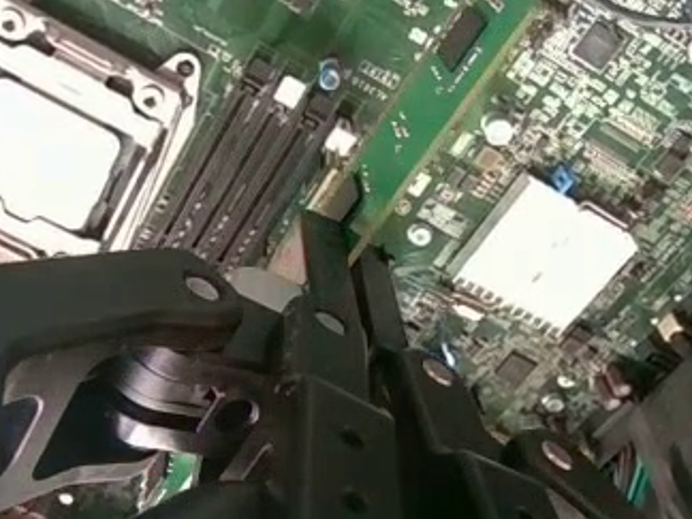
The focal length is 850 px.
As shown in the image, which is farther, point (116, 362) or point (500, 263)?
point (500, 263)

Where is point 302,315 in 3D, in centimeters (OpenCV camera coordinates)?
(-0.7, 0.8, 12.5)

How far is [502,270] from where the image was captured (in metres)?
0.284

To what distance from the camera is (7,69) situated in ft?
0.825

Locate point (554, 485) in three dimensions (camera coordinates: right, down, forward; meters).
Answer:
(0.029, 0.032, 0.119)

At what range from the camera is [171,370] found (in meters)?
0.111

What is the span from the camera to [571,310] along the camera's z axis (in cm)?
29.0

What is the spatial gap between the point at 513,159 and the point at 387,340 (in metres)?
0.146

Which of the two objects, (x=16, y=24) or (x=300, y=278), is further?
(x=16, y=24)

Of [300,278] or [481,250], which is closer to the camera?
[300,278]

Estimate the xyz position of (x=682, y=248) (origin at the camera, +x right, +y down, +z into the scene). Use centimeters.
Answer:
(11.1, -0.3, 29.2)

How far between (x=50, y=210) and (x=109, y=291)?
0.184m

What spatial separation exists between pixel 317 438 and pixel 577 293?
211 mm

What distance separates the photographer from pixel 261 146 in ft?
0.881

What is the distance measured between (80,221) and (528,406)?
0.178 m

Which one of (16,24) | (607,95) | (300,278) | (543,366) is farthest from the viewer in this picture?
(543,366)

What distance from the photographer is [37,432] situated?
0.315 ft

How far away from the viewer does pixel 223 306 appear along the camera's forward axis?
0.407 feet

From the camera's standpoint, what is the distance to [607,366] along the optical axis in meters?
0.315

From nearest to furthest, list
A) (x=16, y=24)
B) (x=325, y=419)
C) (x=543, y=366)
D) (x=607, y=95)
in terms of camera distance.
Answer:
(x=325, y=419) < (x=16, y=24) < (x=607, y=95) < (x=543, y=366)

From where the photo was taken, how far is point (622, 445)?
303 mm

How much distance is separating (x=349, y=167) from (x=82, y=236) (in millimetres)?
133

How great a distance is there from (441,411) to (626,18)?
0.530 feet
